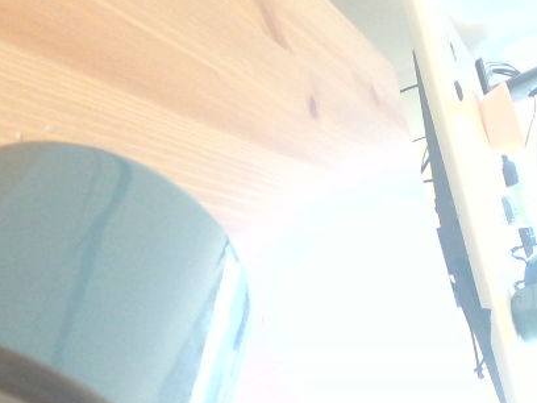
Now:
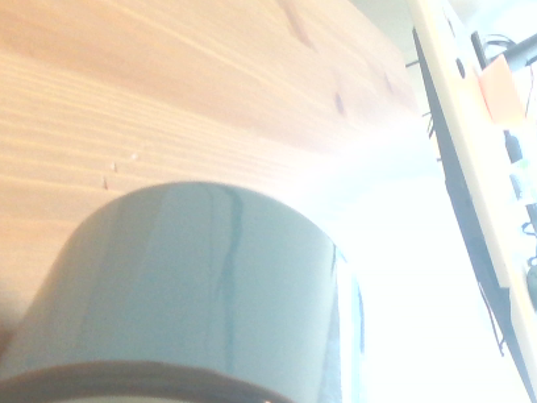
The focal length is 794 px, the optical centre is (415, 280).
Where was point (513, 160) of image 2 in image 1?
[509, 183]
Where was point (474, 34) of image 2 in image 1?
[478, 61]
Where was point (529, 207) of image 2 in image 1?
[522, 231]
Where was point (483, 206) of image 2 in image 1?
[470, 227]
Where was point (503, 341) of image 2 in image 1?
[483, 363]
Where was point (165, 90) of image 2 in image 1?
[99, 66]
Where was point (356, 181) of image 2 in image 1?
[322, 185]
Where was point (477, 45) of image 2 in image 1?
[480, 72]
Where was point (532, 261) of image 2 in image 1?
[518, 285]
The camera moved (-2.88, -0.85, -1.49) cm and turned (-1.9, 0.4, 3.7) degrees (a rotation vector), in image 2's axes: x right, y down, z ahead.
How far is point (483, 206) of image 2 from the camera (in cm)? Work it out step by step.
Match in image 1: (470, 227)
Lens distortion: small
Without the rotation = (470, 227) rotated by (1.9, -0.4, -3.7) degrees = (460, 197)
Disparity in x = 460 - 483 = -23 px
Pixels from centre = 460 - 415 = 45 px
Depth = (focal length * move right - pixels from centre * move ahead) / disparity = (794 * (-2.88) - 45 * (-1.49)) / (-23) = (-2286.72 - (-67.05)) / (-23) = -2219.67 / (-23) = 96.5 cm
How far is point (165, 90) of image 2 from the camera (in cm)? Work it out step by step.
Match in image 1: (99, 66)
Lens distortion: small
Without the rotation = (99, 66) rotated by (1.9, -0.4, -3.7) degrees = (75, 58)
Disparity in x = 75 - 165 = -90 px
Pixels from centre = 75 - 415 = -340 px
Depth = (focal length * move right - pixels from centre * move ahead) / disparity = (794 * (-2.88) - (-340) * (-1.49)) / (-90) = (-2286.72 - 506.6) / (-90) = -2793.32 / (-90) = 31.0 cm
